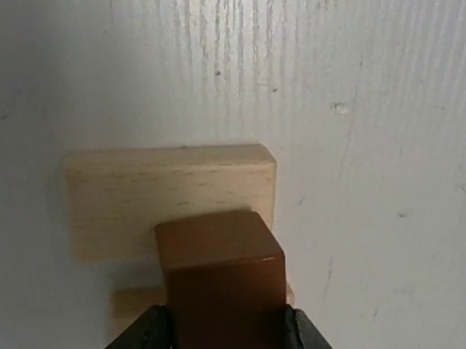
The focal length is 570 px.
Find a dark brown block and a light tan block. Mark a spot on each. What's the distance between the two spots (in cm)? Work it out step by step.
Dark brown block: at (222, 259), depth: about 13.8 cm
Light tan block: at (127, 191), depth: about 15.7 cm
Offset across the image: about 3.3 cm
Depth offset = 15.7 - 13.8 = 1.9 cm
Total distance = sqrt(offset across the image^2 + depth offset^2) = sqrt(3.3^2 + 1.9^2) = 3.8 cm
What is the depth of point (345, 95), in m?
0.171
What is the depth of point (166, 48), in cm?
15.3
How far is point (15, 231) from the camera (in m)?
0.168
